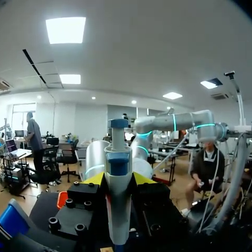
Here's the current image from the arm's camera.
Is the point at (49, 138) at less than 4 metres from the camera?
yes
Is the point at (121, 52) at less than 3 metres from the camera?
yes
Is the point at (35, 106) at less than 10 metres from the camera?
yes
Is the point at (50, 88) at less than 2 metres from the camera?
no
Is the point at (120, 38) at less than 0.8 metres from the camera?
no
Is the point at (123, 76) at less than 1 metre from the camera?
no
